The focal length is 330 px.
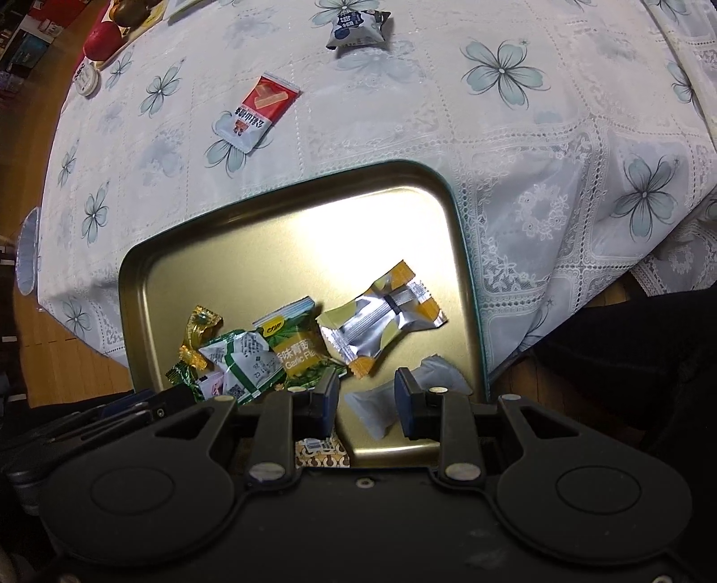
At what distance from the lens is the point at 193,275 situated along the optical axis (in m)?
0.277

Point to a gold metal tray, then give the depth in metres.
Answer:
(287, 250), 0.257 metres

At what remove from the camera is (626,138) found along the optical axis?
0.193 m

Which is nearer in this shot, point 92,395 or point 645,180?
point 645,180

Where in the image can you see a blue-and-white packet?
[359,24]

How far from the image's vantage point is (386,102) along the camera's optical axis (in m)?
0.247

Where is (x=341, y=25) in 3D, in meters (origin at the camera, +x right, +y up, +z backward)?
(-0.024, 0.242, -0.230)

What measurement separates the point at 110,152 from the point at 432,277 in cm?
44.7

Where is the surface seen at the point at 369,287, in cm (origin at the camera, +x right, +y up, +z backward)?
(0.1, 0.5, -23.7)

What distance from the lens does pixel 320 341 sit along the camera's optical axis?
24.0cm

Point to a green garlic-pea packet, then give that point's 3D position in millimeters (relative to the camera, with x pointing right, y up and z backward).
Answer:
[295,345], at (-50, -36, -225)

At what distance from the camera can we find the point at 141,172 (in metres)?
0.306

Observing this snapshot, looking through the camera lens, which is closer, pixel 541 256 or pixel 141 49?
pixel 541 256

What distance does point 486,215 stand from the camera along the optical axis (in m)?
0.244

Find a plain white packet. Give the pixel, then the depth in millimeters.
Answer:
(380, 406), 225 millimeters

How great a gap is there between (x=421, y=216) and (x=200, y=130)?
0.813 ft

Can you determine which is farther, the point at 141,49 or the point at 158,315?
the point at 141,49

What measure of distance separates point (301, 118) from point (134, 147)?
0.239 metres

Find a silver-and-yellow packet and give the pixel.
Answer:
(385, 313)

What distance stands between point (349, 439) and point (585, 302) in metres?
0.237

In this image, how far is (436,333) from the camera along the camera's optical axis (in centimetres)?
23.1

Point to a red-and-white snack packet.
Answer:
(257, 112)

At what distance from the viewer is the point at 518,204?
0.232m
